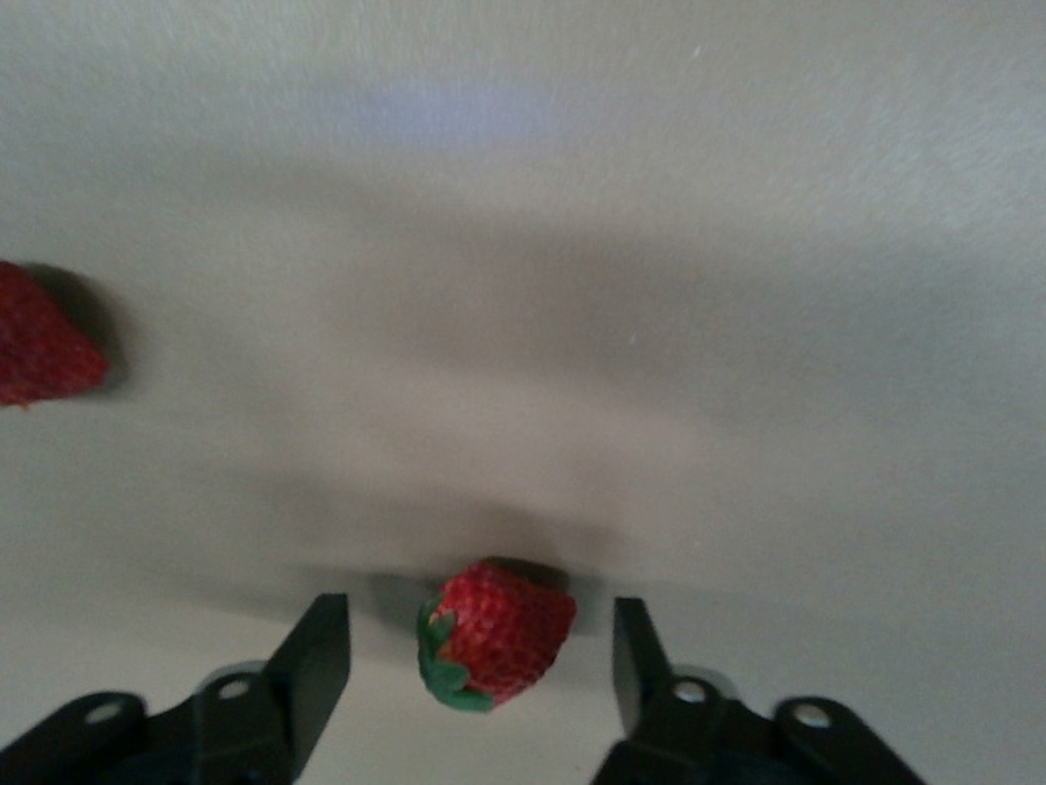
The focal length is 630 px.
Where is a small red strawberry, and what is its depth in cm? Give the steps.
Position in the image: (492, 633)
Endpoints: (457, 709), (515, 572)
Apparent span = √((515 - 457)² + (709 - 572)²) = 149 px
Physical span ≈ 3.3 cm
Distance = focal length × physical span / apparent span = 630 × 3.3 / 149 = 14.0 cm
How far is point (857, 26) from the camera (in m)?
0.115
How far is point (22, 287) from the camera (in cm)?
12.6
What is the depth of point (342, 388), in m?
0.144
